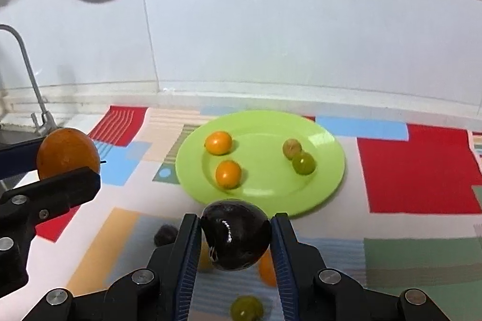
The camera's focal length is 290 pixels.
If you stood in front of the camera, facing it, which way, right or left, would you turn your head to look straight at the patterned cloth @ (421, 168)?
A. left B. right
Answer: A
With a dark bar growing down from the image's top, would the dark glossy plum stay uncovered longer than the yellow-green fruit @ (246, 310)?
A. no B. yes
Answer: A
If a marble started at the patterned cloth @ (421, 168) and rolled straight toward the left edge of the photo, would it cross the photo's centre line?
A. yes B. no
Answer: A
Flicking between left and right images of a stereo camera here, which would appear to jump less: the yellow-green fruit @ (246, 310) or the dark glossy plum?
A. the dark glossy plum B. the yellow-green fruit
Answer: B
